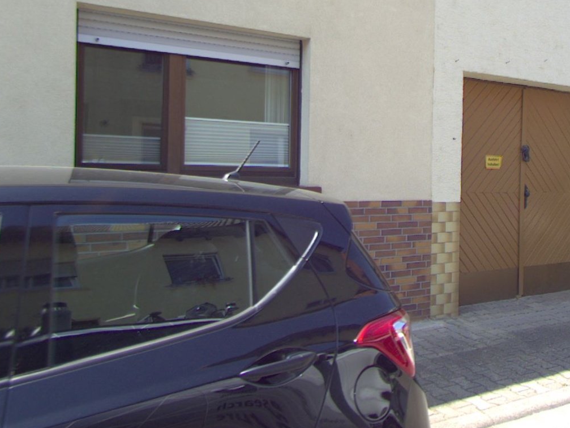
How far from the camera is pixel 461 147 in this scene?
606 centimetres

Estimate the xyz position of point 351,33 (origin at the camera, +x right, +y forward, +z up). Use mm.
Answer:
(618, 5028, 1600)

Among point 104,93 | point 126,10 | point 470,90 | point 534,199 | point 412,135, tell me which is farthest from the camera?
point 104,93

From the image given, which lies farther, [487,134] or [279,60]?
[487,134]

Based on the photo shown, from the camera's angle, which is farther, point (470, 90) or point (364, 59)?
point (470, 90)

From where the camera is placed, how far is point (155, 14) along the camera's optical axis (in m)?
4.28

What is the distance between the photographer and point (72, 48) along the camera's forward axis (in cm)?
421

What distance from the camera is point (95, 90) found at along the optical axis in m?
7.88

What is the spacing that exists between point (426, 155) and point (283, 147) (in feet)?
4.89

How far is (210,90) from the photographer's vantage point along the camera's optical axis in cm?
853

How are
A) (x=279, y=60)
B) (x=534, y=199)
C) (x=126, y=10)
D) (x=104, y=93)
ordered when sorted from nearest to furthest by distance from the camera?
(x=126, y=10) < (x=279, y=60) < (x=534, y=199) < (x=104, y=93)

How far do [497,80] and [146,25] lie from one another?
4011 mm

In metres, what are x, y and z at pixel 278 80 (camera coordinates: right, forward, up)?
(-0.06, 5.33, 1.23)

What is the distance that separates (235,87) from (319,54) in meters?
4.02

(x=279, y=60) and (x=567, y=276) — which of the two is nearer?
(x=279, y=60)

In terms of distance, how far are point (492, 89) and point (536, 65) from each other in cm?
58

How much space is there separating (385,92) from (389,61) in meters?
0.29

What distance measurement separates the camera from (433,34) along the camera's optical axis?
5405mm

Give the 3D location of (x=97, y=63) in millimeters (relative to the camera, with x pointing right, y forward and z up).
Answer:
(-2566, 7826, 1994)

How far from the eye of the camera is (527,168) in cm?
654

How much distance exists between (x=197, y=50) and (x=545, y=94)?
442cm

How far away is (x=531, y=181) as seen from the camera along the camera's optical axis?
6.55 m

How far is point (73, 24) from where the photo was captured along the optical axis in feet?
13.7
